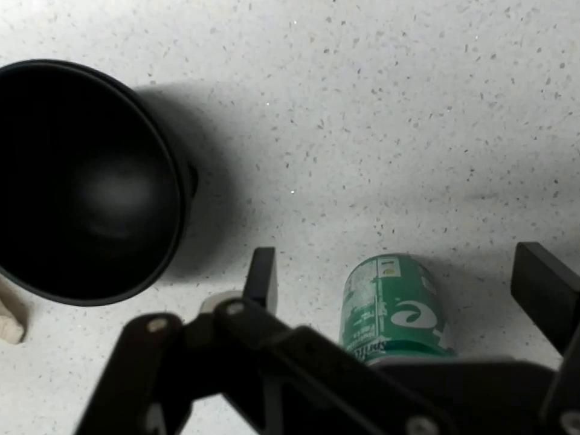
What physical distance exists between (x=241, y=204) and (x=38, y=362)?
193mm

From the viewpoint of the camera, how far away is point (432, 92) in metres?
0.238

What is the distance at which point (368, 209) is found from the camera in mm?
262

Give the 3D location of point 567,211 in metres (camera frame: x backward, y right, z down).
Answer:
(-0.246, 0.158, -0.004)

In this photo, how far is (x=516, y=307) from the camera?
0.267m

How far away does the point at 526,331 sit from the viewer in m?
0.271

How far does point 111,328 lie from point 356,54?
23.7 cm

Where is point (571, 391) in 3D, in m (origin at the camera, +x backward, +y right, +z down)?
(-0.075, 0.049, 0.030)

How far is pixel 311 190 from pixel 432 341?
0.384 feet

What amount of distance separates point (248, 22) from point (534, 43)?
0.150 metres

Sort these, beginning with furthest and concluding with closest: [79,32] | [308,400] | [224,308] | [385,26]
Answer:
[79,32] > [385,26] > [224,308] > [308,400]

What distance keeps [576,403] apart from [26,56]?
11.84 inches

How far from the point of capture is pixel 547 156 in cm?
23.9

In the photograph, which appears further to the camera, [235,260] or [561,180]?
[235,260]

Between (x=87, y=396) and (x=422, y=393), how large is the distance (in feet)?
1.020

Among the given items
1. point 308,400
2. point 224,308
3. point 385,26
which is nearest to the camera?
point 308,400

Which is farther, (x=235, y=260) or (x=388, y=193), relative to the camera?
(x=235, y=260)

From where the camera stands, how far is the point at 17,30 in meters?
0.257

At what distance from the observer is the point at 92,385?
32.5 cm

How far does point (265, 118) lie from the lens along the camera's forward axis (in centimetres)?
25.5

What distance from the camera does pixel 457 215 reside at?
0.256 m

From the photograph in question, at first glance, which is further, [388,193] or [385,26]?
[388,193]

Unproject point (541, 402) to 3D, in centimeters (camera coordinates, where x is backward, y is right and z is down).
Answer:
(-8.1, 4.7, 3.5)
